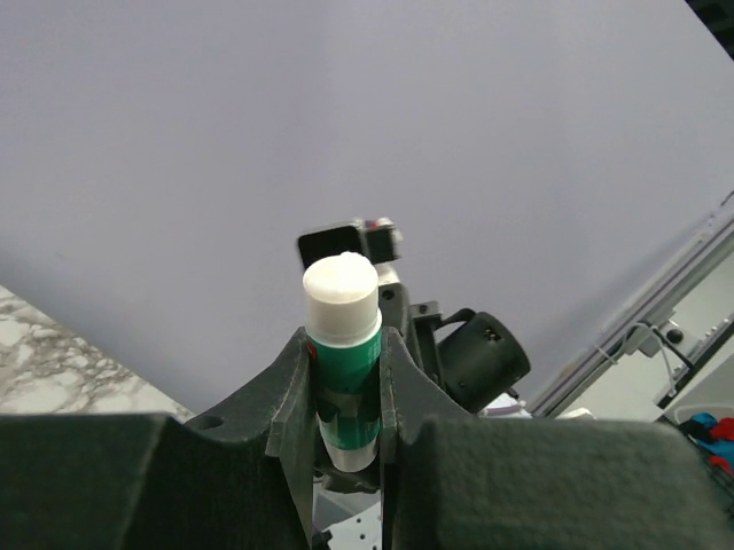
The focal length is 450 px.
Along the camera's viewing axis, pixel (145,402) is 70.1 centimetres out.
In camera coordinates, pixel (335,251) has a depth of 28.4 centimetres.
Seen from the camera, pixel (608,108) lies at a depth of 64.0 centimetres.
Pixel (613,46) appears at a camera distance of 61.4 centimetres.
